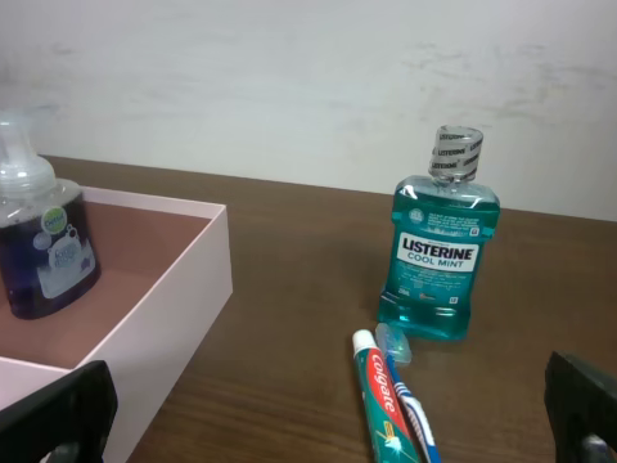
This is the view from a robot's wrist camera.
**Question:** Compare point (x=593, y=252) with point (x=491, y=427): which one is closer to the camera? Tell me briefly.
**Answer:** Point (x=491, y=427).

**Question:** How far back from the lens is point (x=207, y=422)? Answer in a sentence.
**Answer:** Point (x=207, y=422) sits about 11.1 inches away.

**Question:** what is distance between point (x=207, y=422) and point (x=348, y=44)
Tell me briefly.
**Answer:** Straight line: 18.5 inches.

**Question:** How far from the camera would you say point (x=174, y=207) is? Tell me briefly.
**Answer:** Roughly 14.0 inches.

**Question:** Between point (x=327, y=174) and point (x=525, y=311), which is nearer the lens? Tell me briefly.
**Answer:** point (x=525, y=311)

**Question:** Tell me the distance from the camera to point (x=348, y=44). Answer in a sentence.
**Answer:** I'd estimate 21.3 inches.

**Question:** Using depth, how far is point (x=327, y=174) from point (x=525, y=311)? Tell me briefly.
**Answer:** ~13.4 inches

